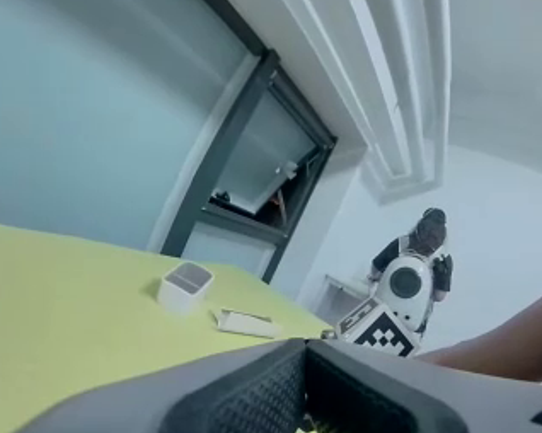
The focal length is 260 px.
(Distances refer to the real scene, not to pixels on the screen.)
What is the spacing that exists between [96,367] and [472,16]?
2840mm

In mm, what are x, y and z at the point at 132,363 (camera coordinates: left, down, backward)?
(221, 230, -355)

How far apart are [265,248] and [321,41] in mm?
1339

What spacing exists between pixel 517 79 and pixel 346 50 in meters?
2.041

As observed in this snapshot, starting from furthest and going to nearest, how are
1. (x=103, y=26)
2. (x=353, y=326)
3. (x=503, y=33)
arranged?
(x=503, y=33) > (x=103, y=26) > (x=353, y=326)

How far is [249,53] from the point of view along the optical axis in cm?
116.5

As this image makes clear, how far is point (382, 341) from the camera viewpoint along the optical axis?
222 millimetres

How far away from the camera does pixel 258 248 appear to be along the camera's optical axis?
5.878 ft

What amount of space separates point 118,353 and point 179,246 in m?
0.867

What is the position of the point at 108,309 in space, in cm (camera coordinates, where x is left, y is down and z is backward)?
(31.9, 18.0, -45.3)

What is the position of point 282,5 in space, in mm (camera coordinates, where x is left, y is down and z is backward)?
(-24, -799, -816)

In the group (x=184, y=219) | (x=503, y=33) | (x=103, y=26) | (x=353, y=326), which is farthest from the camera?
(x=503, y=33)

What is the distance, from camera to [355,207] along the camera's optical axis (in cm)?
192.1

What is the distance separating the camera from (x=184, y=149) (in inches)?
45.69

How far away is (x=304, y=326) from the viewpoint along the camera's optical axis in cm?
80.8

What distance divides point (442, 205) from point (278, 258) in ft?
5.164

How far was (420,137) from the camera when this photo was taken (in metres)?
1.591

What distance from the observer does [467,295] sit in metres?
1.767

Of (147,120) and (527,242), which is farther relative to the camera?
(527,242)

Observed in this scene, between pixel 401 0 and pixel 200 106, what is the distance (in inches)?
38.09

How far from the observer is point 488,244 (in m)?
1.762

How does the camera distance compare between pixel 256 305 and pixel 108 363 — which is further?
pixel 256 305

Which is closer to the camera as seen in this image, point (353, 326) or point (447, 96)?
point (353, 326)
